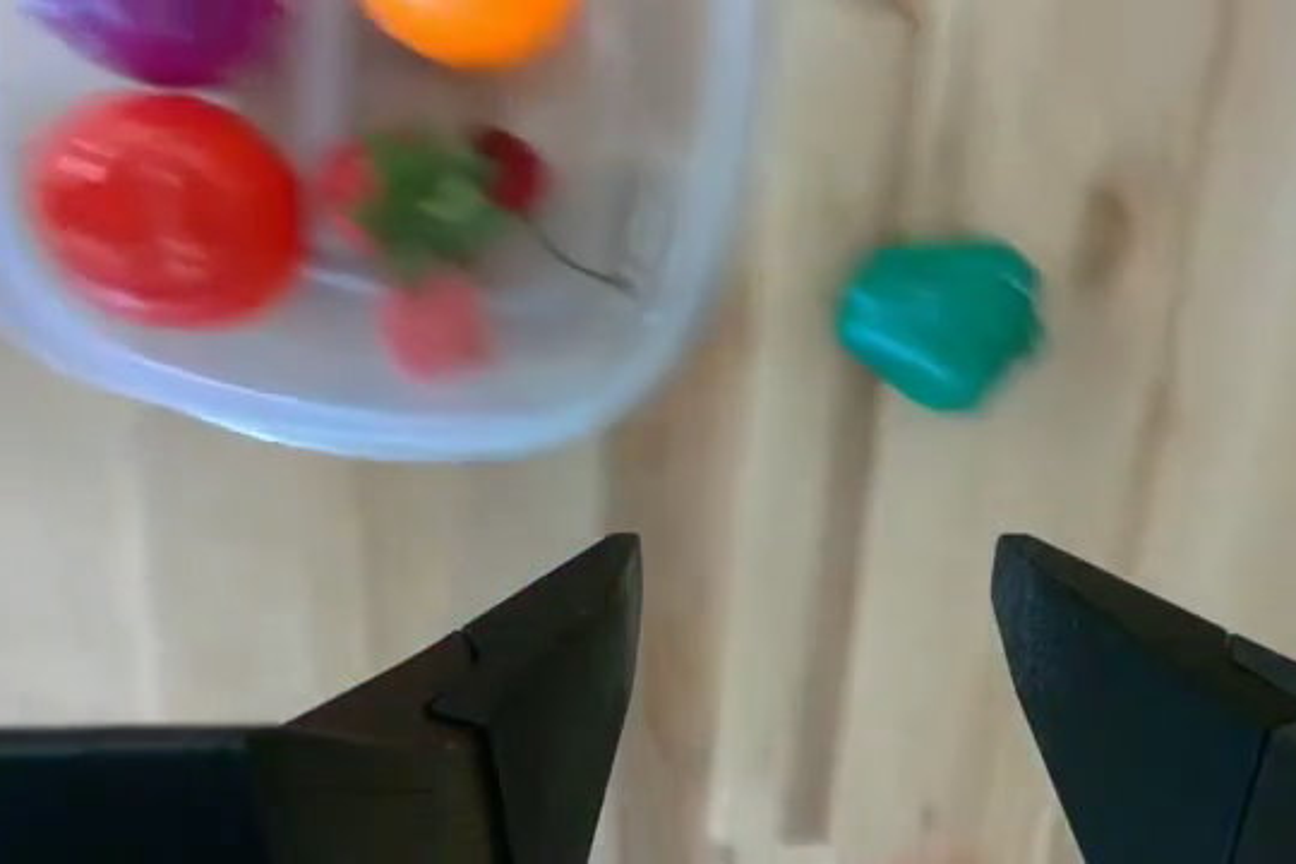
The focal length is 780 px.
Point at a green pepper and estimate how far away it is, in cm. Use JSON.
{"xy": [937, 322], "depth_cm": 20.7}
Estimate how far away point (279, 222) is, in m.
0.18
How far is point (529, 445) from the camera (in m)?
0.24
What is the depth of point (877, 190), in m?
0.23
